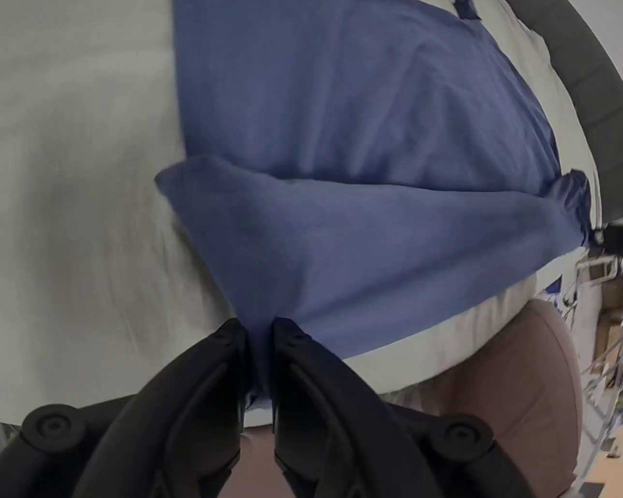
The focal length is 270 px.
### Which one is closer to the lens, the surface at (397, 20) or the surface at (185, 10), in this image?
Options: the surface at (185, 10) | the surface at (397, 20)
the surface at (185, 10)

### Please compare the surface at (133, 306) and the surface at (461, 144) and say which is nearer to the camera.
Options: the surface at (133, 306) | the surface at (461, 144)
the surface at (133, 306)

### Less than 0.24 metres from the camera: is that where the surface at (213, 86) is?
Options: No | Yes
Yes

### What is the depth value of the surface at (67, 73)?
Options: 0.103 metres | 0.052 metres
0.103 metres

